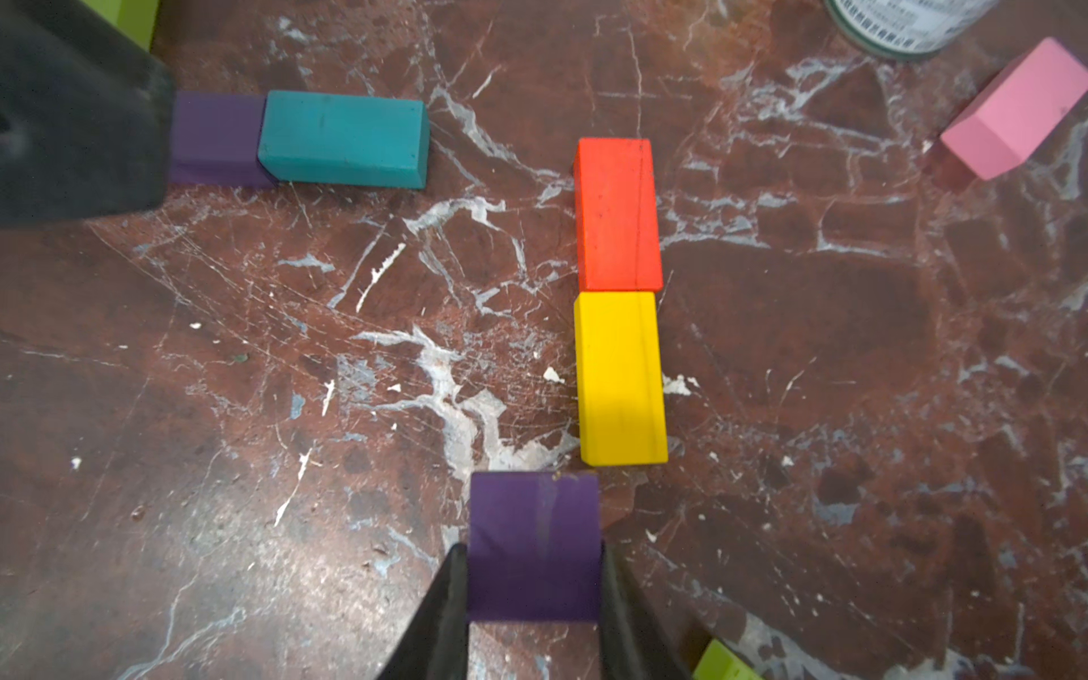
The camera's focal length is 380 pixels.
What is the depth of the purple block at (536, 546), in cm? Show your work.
True size: about 3.0 cm
Endpoints: (468, 546), (600, 546)
Size in the image = 600 - 468 = 132 px
Depth = focal length * true size / size in the image = 380 * 3.0 / 132 = 8.6 cm
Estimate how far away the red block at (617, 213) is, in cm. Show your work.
True size: about 5.9 cm
Endpoints: (614, 139), (621, 291)
Size in the image = sqrt((621 - 614)^2 + (291 - 139)^2) = 152 px
Depth = focal length * true size / size in the image = 380 * 5.9 / 152 = 14.8 cm
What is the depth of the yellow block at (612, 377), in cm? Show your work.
True size: about 3.1 cm
Endpoints: (577, 380), (661, 375)
Size in the image = sqrt((661 - 577)^2 + (380 - 375)^2) = 84 px
Depth = focal length * true size / size in the image = 380 * 3.1 / 84 = 14.0 cm
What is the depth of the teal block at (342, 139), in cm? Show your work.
True size: about 6.3 cm
Endpoints: (260, 134), (428, 145)
Size in the image = sqrt((428 - 260)^2 + (145 - 134)^2) = 168 px
Depth = focal length * true size / size in the image = 380 * 6.3 / 168 = 14.2 cm
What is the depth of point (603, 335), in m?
0.142
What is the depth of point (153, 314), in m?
0.148
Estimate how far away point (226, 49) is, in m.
0.168
